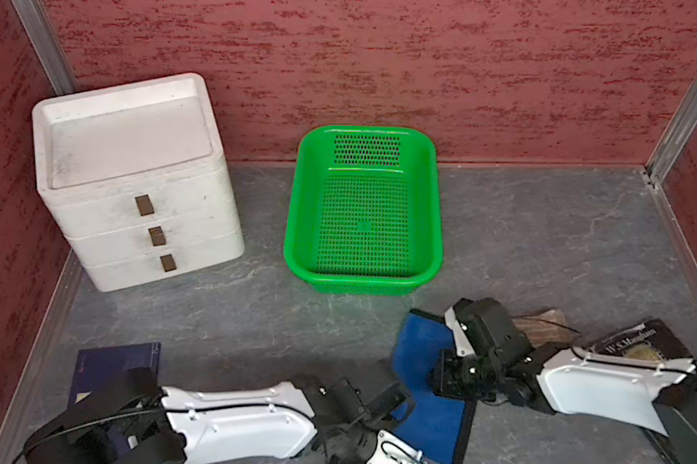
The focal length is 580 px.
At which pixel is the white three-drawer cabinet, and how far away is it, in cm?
(135, 174), 88.0 cm
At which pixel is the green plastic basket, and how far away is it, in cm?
(364, 205), 115.2 cm
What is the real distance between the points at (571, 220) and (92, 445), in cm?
95.1
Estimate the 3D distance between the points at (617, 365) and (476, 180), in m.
0.672
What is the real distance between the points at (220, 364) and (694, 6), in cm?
99.8
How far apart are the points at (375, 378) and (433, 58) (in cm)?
61.7
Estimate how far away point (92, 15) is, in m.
1.004
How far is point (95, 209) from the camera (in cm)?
87.8
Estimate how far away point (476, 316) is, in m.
0.750
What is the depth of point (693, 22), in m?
1.012
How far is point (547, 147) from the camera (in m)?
1.237
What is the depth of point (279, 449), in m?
0.588
